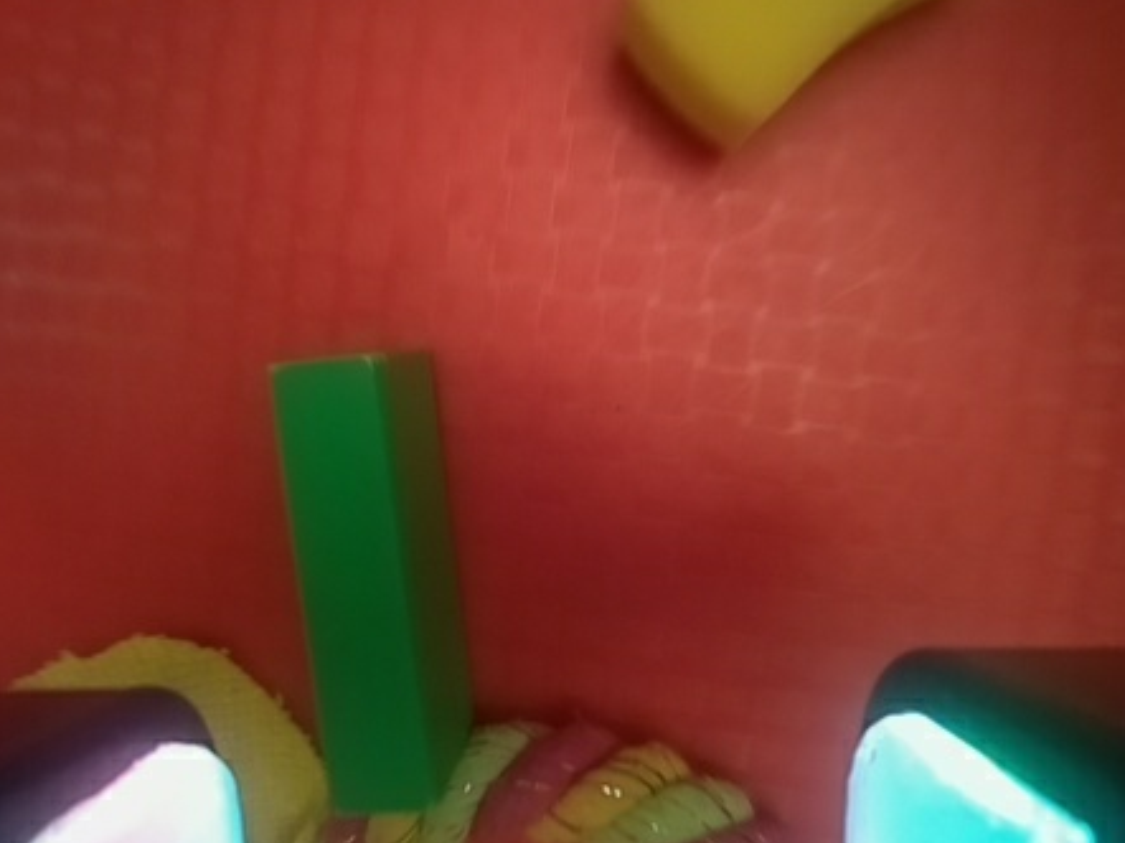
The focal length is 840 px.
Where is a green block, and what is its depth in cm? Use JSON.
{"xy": [359, 427], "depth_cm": 10.6}
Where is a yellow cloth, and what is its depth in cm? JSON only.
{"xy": [272, 763], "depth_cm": 13.7}
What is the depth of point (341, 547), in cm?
10.8
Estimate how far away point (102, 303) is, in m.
0.142
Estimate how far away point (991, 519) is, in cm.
13.0
